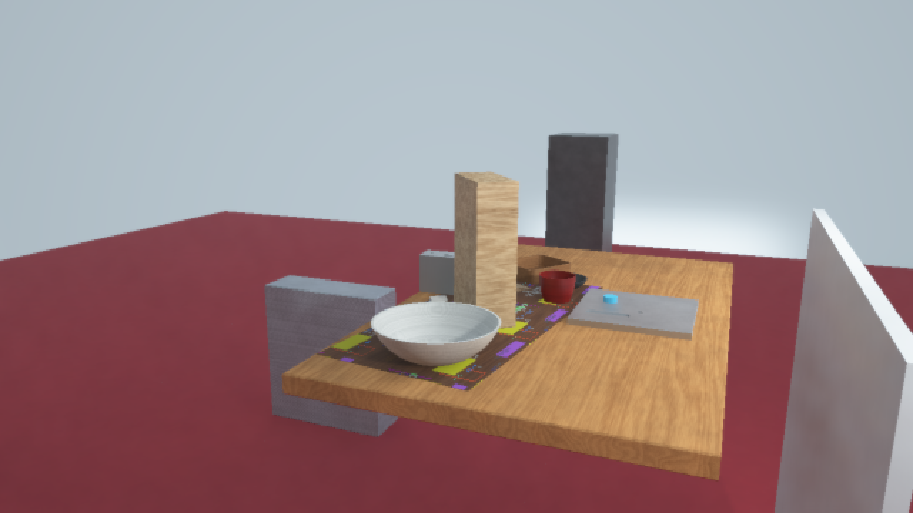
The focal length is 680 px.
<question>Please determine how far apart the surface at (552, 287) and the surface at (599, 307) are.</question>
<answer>8.8 centimeters</answer>
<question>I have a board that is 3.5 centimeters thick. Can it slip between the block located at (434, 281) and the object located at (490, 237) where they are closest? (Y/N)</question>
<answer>Y</answer>
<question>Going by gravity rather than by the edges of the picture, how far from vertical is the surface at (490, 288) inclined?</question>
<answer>0°</answer>
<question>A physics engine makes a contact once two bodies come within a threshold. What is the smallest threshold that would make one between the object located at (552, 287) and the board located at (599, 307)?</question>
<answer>1.9 centimeters</answer>
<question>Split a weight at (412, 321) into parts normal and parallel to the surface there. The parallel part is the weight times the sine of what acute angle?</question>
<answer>51°</answer>
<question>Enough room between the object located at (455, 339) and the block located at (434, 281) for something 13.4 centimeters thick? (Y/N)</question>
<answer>Y</answer>
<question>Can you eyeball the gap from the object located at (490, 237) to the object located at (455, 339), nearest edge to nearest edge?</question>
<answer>2.6 centimeters</answer>
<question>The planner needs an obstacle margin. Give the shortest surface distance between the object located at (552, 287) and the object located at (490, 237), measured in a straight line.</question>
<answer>8.8 centimeters</answer>
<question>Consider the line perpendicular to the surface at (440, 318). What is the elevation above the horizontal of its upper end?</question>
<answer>38°</answer>
